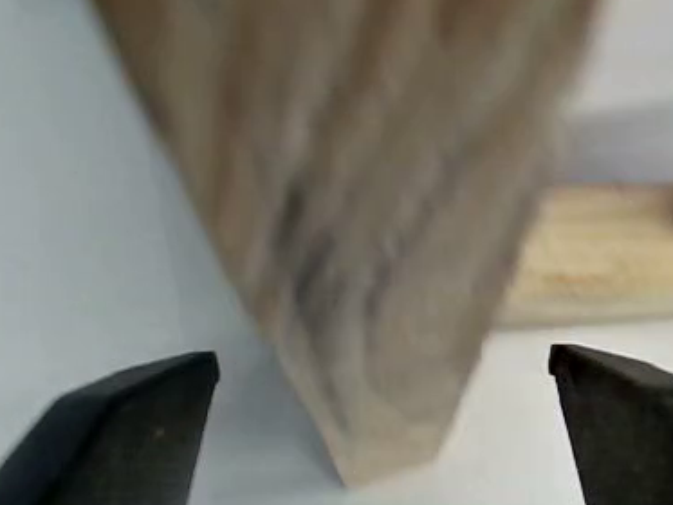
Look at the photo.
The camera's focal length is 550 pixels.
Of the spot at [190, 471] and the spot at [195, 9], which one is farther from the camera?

the spot at [190, 471]

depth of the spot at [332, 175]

~6.2 cm

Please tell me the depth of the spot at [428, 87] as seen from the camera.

~5.5 cm

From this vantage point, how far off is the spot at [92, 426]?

~6.9 cm

